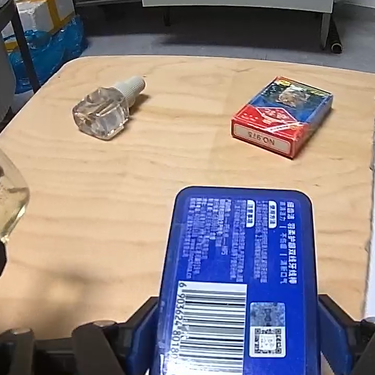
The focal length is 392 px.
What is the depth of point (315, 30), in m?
1.321
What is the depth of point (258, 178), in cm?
28.7
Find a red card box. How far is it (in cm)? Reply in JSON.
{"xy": [281, 116], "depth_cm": 30.7}
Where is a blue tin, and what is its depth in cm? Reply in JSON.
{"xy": [239, 279], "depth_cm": 12.4}
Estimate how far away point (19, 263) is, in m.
0.236
